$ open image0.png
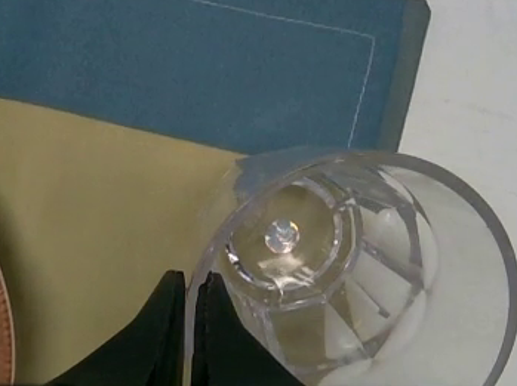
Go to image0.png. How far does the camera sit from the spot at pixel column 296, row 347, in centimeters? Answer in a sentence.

The camera sees the spot at pixel column 296, row 347 at a depth of 24.8 cm.

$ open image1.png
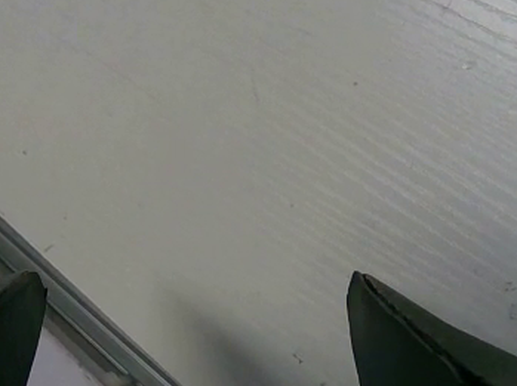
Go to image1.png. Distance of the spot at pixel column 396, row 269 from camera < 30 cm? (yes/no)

Yes

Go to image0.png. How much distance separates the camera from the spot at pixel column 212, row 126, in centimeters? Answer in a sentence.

The spot at pixel column 212, row 126 has a depth from the camera of 25.0 cm.

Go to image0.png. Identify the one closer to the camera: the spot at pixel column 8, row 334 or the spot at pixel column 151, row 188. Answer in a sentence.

Of the spot at pixel column 8, row 334 and the spot at pixel column 151, row 188, the shallower in depth is the spot at pixel column 8, row 334.

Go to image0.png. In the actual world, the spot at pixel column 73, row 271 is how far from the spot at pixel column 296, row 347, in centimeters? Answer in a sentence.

The 3D distance between the spot at pixel column 73, row 271 and the spot at pixel column 296, row 347 comes to 10.2 cm.

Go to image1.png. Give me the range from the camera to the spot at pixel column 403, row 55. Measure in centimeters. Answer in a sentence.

The spot at pixel column 403, row 55 sits 18.3 cm from the camera.

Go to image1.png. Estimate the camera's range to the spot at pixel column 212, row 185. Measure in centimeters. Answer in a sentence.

Looking through the camera, the spot at pixel column 212, row 185 is about 21.7 cm away.

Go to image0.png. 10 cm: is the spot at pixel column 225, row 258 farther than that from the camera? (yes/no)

Yes

